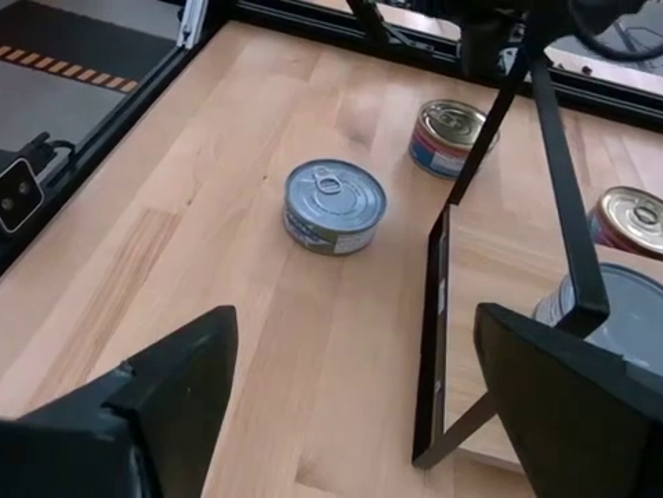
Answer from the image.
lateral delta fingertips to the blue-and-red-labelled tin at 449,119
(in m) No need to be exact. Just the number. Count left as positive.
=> -0.13
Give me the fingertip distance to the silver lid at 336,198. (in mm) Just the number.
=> 270
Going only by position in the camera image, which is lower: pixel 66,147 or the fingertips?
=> the fingertips
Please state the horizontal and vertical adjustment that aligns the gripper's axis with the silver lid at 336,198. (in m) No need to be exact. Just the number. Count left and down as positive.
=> [-0.01, 0.04]
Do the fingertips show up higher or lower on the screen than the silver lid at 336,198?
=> lower
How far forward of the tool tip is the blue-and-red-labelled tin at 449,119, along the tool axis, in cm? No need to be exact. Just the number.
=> 38
